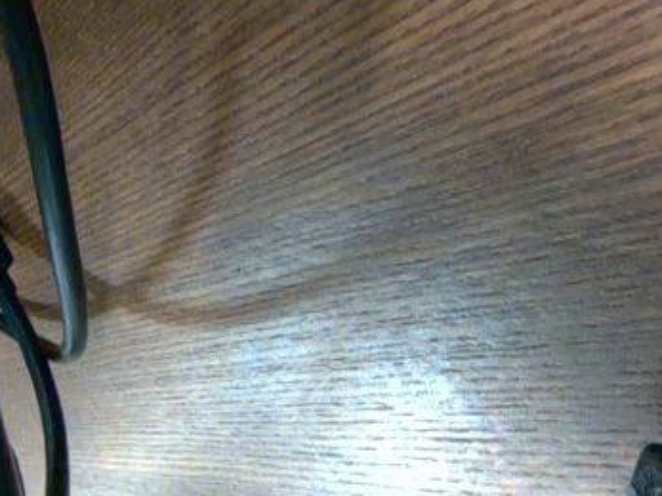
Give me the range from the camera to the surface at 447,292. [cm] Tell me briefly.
11.4 cm.
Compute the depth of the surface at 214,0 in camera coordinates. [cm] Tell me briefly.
Approximately 11.3 cm.
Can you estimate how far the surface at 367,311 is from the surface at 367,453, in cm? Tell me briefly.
Roughly 4.1 cm.
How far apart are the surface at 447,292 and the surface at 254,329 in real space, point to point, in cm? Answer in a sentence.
The distance is about 5.5 cm.
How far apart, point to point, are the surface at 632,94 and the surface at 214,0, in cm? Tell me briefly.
Straight line: 7.3 cm.
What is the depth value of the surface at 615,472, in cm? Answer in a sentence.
It's 11.1 cm away.
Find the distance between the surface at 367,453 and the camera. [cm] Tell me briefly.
Roughly 14.7 cm.
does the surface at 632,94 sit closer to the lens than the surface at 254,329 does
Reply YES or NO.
YES
